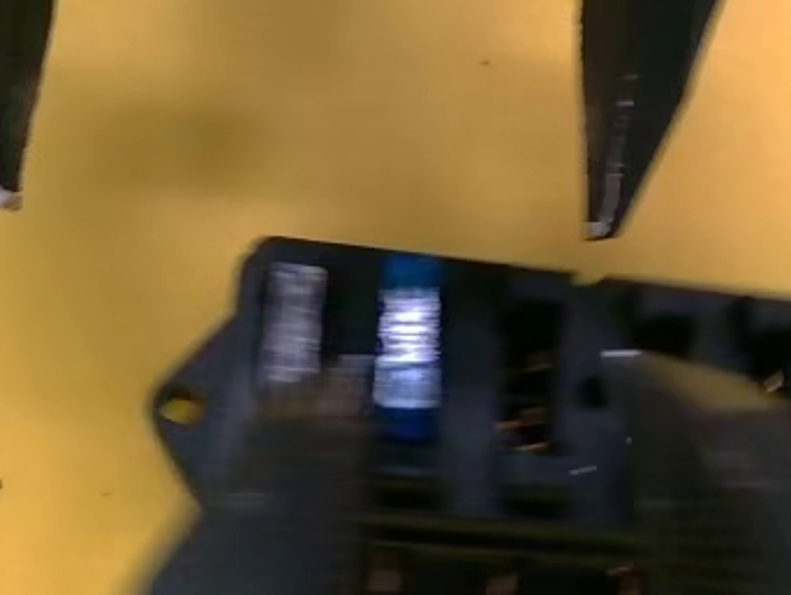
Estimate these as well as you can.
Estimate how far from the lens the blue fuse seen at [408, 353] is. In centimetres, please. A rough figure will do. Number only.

12

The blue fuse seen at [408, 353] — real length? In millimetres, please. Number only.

24

